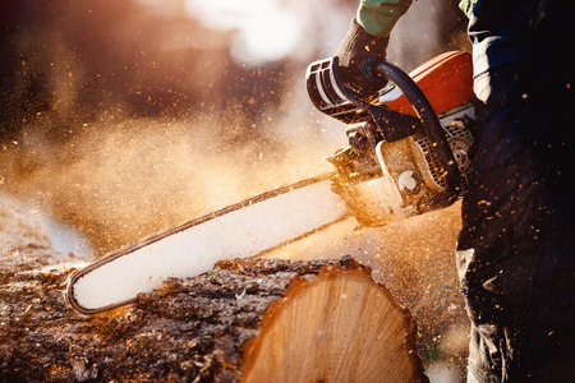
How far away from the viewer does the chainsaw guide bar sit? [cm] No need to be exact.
63 cm.

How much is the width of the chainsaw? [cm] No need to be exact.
21 cm.

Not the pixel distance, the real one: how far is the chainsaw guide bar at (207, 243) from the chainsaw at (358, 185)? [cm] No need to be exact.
24 cm.

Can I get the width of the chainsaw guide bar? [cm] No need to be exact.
7 cm.

